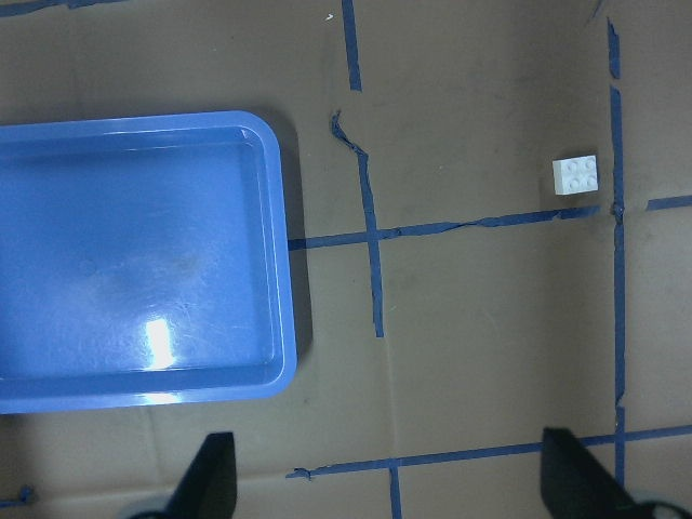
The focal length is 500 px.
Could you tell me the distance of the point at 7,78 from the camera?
1.486 feet

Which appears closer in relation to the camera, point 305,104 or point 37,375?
point 305,104

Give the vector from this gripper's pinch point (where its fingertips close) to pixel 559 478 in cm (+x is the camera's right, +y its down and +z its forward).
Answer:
(4.4, -0.1, -2.7)

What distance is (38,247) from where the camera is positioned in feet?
1.568

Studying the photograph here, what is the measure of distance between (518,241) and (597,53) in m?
0.186

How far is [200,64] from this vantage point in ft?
1.488

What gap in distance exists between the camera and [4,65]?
1.479 ft

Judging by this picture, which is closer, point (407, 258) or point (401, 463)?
point (407, 258)

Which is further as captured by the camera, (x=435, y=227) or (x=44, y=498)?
(x=44, y=498)

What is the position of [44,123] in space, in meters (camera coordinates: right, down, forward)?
(-0.284, -0.122, 0.460)

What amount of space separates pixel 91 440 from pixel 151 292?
17.4 centimetres

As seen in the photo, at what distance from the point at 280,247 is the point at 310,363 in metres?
0.130

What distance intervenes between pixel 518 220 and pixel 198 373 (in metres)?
0.347

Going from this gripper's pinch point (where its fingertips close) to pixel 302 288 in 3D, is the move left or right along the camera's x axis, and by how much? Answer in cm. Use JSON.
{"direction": "left", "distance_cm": 6.0}

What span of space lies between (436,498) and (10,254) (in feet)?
1.624

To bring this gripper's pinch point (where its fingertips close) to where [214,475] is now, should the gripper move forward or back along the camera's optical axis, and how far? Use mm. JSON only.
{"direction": "back", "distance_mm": 37}

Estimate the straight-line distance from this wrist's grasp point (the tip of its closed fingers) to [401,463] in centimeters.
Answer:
39.8

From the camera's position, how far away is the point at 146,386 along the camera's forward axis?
1.581 feet

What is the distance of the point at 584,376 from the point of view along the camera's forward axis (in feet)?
1.673

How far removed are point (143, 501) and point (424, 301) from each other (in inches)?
14.32

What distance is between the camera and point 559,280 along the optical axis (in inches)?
19.41

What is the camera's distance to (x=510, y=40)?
1.490 ft

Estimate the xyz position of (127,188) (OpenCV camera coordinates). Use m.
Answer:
(-0.212, -0.063, 0.470)

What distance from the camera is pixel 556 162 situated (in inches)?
18.25

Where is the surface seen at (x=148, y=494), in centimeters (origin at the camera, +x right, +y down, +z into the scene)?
(-21.5, 25.2, 52.5)
